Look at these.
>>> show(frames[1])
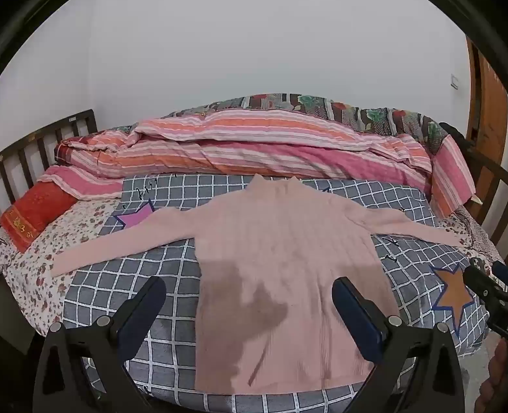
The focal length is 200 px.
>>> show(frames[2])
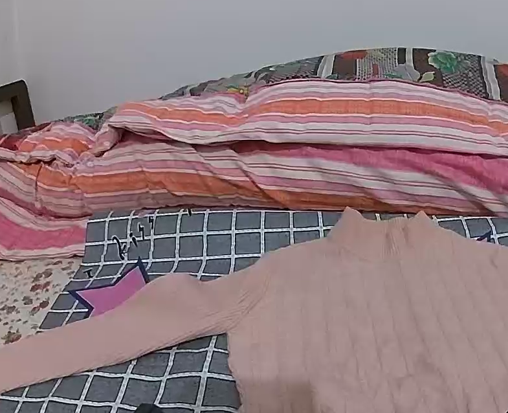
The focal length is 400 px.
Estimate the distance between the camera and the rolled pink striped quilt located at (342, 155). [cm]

58.0 cm.

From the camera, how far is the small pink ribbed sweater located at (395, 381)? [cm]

30.0 cm.

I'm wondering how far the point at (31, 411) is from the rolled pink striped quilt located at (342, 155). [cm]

52.2 cm.

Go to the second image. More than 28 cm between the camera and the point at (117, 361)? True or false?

True.

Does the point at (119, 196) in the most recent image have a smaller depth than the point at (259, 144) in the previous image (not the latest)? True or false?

False.

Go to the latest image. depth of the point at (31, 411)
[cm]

32.4 cm.

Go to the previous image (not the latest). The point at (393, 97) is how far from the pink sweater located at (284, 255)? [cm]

81.0 cm.

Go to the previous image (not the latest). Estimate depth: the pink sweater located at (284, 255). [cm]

34.9 cm.

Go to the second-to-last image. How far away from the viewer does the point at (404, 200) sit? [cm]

48.8 cm.

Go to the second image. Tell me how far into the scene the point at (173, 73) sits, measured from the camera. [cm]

94.1 cm.

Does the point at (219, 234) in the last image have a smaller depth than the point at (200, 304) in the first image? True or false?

False.

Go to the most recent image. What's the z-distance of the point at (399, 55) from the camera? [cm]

67.0 cm.

